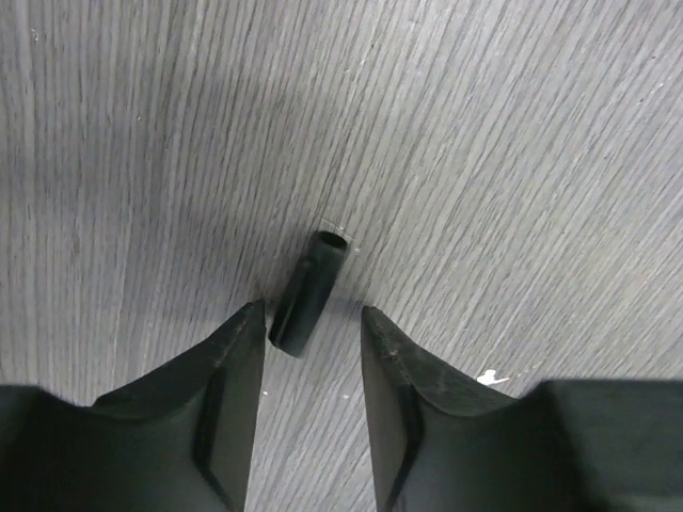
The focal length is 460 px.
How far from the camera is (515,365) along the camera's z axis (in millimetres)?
178

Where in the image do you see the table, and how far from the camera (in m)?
(560, 160), 0.135 m

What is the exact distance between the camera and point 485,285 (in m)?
0.156

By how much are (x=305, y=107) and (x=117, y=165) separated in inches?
2.09

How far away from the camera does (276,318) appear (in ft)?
0.497

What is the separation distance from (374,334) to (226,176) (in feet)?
0.193

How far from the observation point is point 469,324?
165 mm

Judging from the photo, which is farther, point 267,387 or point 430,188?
point 267,387

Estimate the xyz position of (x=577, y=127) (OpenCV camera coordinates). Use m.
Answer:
(0.065, -0.036, 0.130)

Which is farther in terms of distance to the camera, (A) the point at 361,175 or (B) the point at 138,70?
(A) the point at 361,175

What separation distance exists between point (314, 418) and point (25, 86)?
5.72 inches

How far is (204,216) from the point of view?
13.2cm

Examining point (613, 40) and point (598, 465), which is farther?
point (613, 40)

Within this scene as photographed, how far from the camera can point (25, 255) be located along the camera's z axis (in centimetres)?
13.2

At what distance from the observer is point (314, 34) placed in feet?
0.362

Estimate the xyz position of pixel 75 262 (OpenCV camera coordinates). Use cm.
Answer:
(-8.1, 0.2, 13.5)

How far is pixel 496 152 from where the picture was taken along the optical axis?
132 mm

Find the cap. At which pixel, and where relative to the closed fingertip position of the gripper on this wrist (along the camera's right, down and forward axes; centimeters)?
(306,288), offset (-0.1, -0.9, -0.7)

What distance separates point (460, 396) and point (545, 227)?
8.9cm
